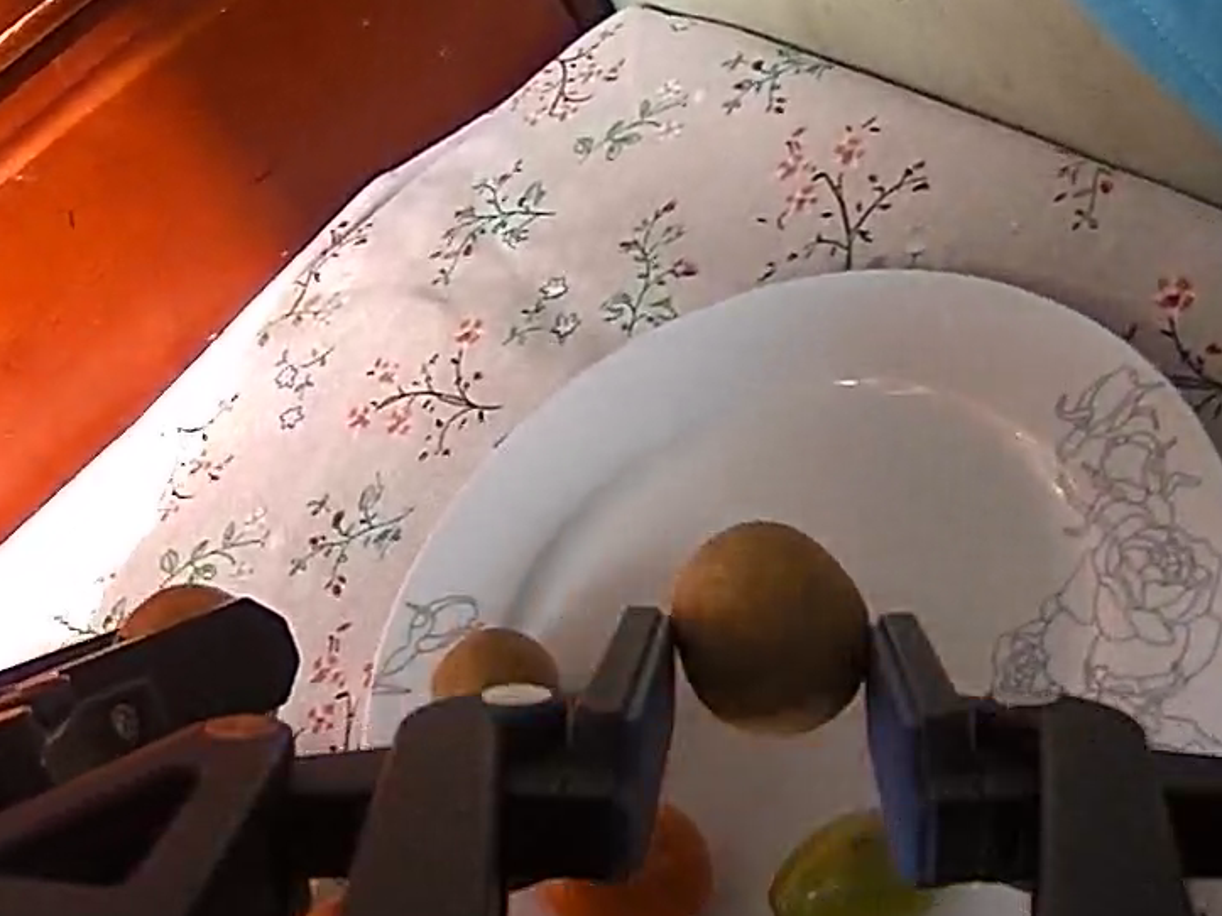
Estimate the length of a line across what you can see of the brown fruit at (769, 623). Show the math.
Actual size ~ 2.5 cm
Opposite edges: (735, 527), (808, 731)
Size in the image = sqrt((808 - 735)**2 + (731 - 527)**2) = 217 px
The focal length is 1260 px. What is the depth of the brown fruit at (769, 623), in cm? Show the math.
Distance from the camera = focal length * actual size / size in the image = 1260 * 2.5 / 217 = 14.5 cm
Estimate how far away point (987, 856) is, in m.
0.094
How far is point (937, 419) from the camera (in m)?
0.296
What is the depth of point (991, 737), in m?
0.099
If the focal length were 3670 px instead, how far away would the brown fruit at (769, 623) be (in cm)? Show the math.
Distance from the camera = focal length * actual size / size in the image = 3670 * 2.5 / 217 = 42.3 cm
